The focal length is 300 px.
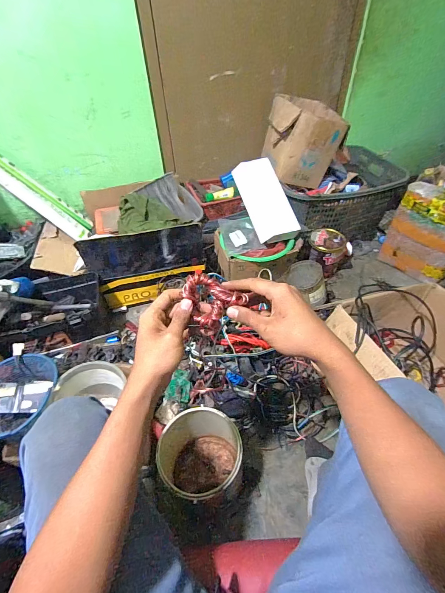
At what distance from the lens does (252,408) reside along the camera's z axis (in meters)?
0.843

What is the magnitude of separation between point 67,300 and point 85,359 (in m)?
0.223

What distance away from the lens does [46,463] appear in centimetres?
36.4

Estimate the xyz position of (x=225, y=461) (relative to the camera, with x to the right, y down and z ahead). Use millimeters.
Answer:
(8, 440, 789)

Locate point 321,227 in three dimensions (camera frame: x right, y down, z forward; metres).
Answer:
(0.402, -0.281, 1.202)

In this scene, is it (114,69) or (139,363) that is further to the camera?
(114,69)

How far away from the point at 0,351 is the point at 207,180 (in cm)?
101.4

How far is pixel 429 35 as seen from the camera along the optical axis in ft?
3.724

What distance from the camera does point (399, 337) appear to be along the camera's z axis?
0.963 m

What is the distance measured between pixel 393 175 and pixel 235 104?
74.5cm

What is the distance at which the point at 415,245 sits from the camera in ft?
3.648

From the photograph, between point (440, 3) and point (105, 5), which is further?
point (440, 3)

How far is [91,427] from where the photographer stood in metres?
0.402

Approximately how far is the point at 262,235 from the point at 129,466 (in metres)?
0.890

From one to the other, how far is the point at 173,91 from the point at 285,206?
23.23 inches

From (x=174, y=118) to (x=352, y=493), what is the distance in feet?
4.122

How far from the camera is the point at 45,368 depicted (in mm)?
761

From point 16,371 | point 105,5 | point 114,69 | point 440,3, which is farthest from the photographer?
point 440,3

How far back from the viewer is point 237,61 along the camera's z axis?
3.514ft

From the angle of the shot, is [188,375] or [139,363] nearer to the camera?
[139,363]

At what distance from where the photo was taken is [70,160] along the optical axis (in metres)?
1.110

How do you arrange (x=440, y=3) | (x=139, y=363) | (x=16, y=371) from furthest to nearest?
1. (x=440, y=3)
2. (x=16, y=371)
3. (x=139, y=363)

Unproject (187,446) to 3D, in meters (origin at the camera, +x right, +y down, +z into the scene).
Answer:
(-0.097, 0.413, 0.816)
